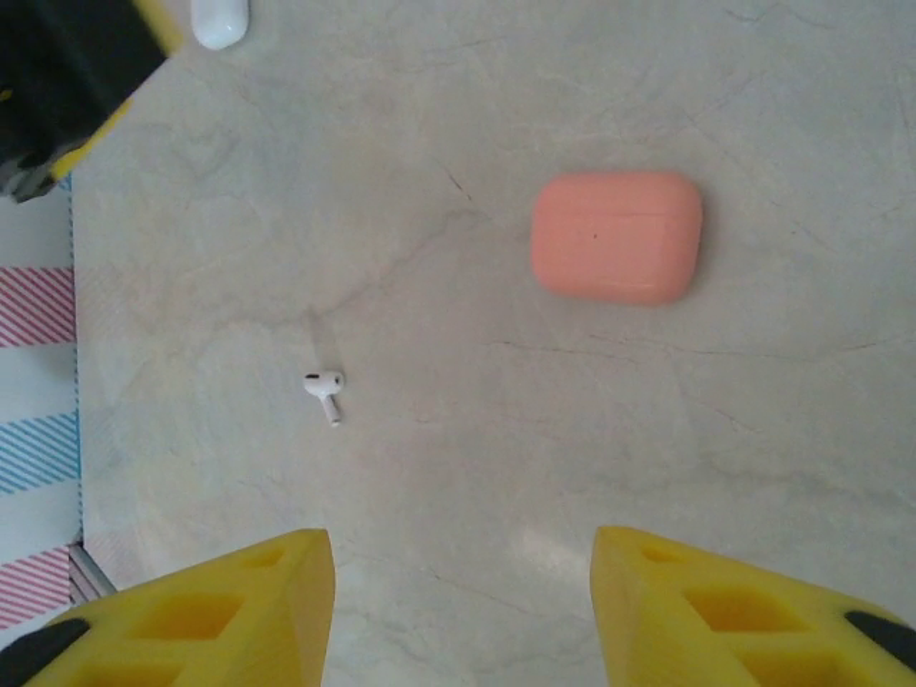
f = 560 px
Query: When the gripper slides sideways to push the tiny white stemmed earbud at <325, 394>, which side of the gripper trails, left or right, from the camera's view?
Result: Right
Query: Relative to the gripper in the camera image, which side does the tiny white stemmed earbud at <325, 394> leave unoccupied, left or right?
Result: Right
